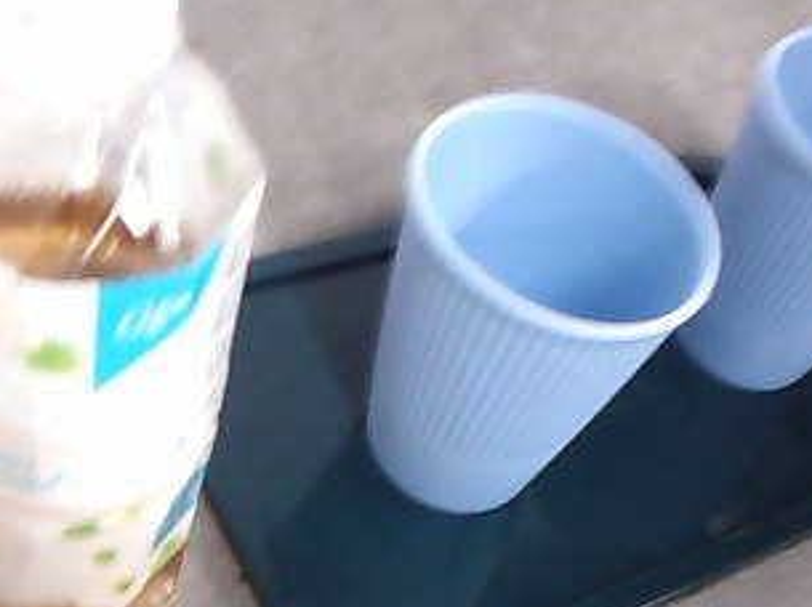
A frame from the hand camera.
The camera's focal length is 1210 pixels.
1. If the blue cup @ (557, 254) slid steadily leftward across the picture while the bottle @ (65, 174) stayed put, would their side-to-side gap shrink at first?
yes
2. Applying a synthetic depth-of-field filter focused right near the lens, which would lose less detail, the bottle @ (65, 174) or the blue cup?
the bottle
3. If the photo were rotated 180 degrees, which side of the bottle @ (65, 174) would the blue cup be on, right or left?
left
